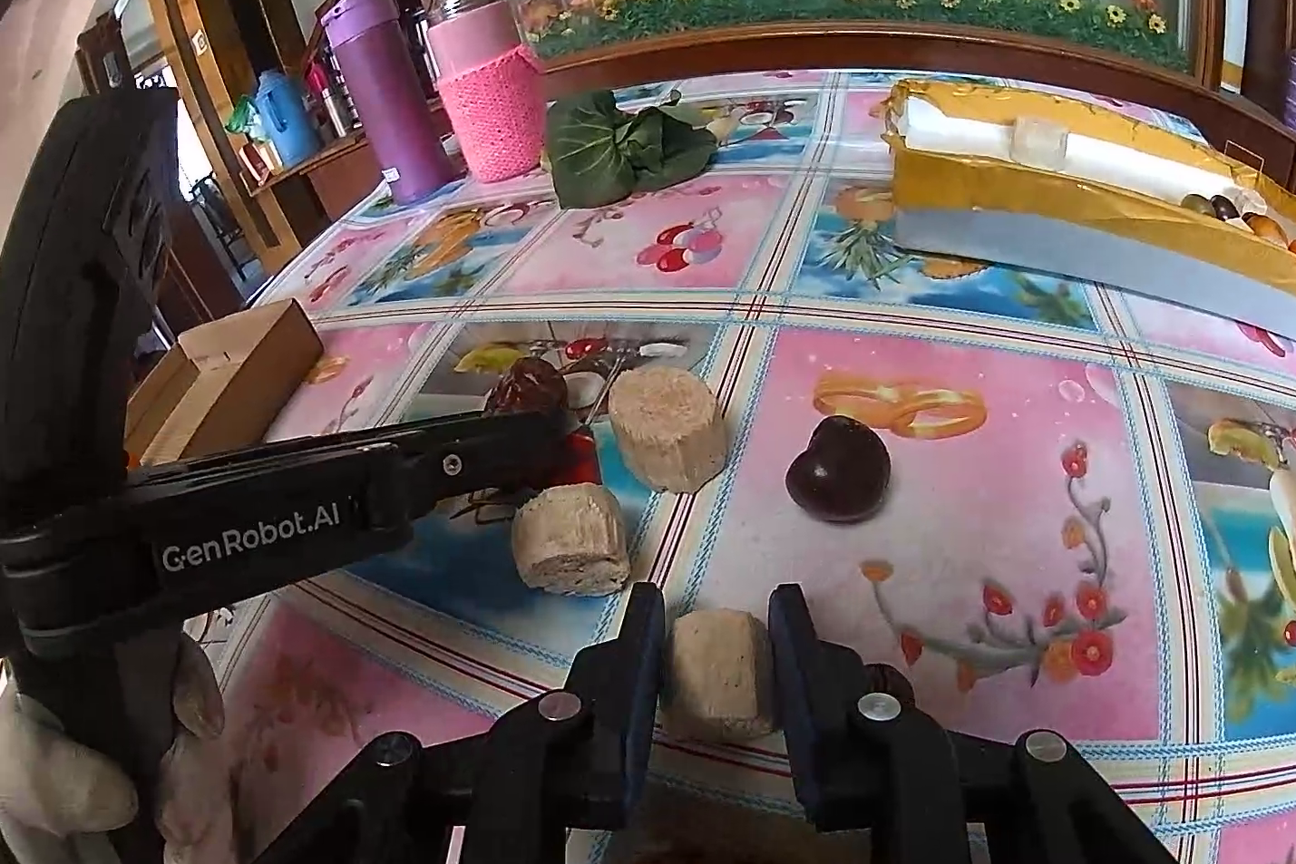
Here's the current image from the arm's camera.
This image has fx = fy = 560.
With y measured downward from the top of the image, whose center has the higher y number, the dark plum-like fruit located at x=839, y=469 or the purple flask?
1. the purple flask
2. the dark plum-like fruit
2

If the photo is flipped horizontally, on which side of the dark plum-like fruit located at x=839, y=469 would the purple flask appear: left or right?
1. right
2. left
1

Would pulling the purple flask to the left bring it closer to the centre of the photo?
1. no
2. yes
1

If the gripper always grabs whichever remaining object is closest to the camera, would it grab the purple flask earlier than the dark plum-like fruit located at x=839, y=469?
1. no
2. yes
1

Reading the photo as a north-up map, which of the dark plum-like fruit located at x=839, y=469 or the purple flask would you reach first when walking in from its northern edge?
1. the purple flask
2. the dark plum-like fruit
1

